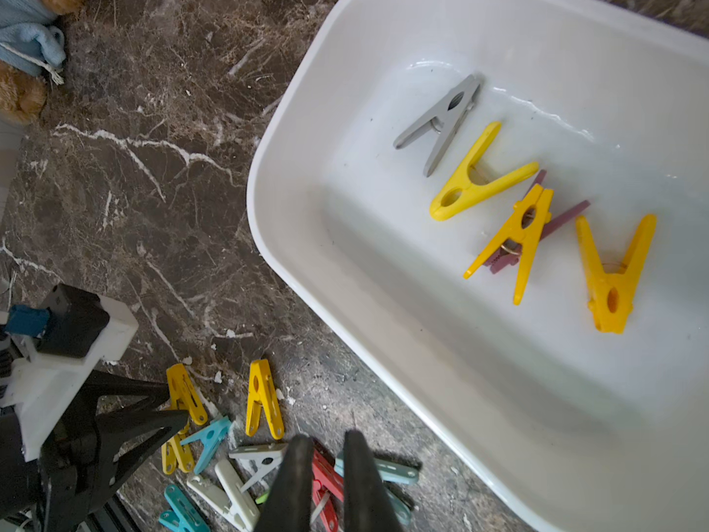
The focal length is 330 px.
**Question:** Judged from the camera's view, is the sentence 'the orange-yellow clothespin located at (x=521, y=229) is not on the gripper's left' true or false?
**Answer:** true

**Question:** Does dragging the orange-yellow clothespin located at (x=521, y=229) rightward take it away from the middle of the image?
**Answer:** yes

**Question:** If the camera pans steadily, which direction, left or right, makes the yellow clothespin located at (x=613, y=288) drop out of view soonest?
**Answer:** left

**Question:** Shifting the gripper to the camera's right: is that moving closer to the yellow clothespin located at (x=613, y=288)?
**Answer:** yes

